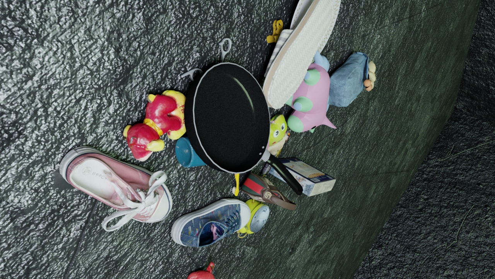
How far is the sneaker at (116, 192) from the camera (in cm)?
59.0
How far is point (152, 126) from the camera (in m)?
0.562
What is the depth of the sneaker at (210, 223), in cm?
82.7
